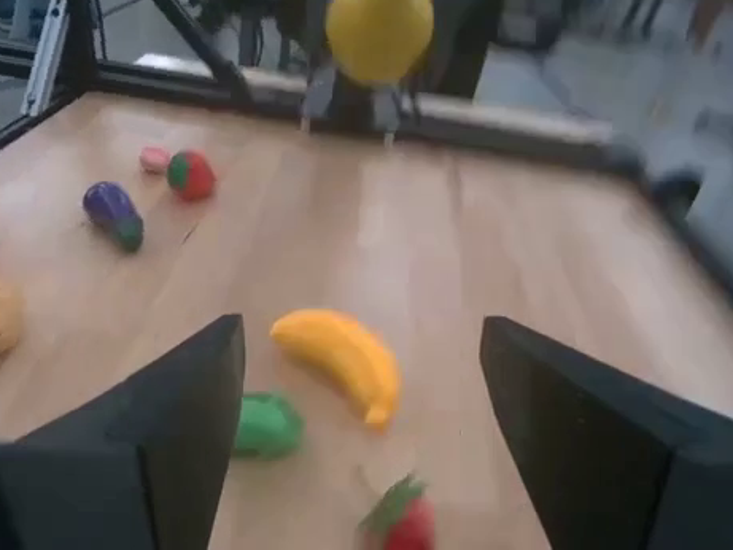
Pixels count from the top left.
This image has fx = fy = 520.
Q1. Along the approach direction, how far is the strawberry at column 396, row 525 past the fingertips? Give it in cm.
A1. 8.5 centimeters

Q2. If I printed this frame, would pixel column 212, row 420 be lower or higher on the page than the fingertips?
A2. lower

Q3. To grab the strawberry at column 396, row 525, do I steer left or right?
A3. right

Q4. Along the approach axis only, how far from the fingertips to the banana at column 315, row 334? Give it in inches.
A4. 7.8 inches

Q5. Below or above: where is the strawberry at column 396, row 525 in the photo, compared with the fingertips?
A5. below

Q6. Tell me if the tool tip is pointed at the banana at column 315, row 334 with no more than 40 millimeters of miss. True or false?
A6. false

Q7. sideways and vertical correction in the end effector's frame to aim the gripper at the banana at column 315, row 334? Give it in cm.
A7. left 0.4 centimeters; down 10.5 centimeters

